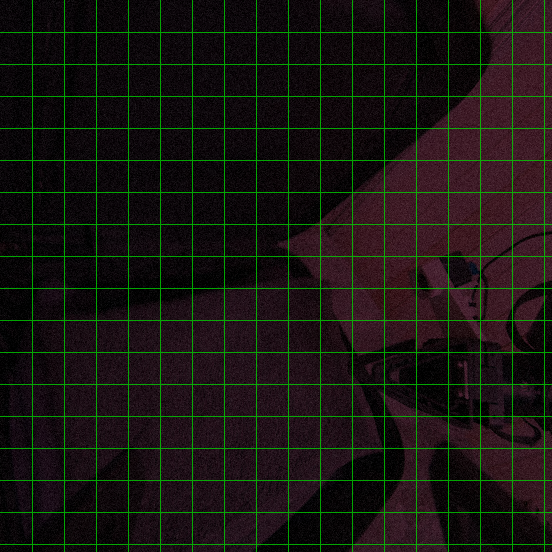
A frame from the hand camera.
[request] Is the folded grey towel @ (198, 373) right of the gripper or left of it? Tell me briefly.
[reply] Relative to my fingers, the folded grey towel @ (198, 373) is on my left.
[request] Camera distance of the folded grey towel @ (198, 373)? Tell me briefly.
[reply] Along the camera's viewing axis, the folded grey towel @ (198, 373) is 27.8 cm out.
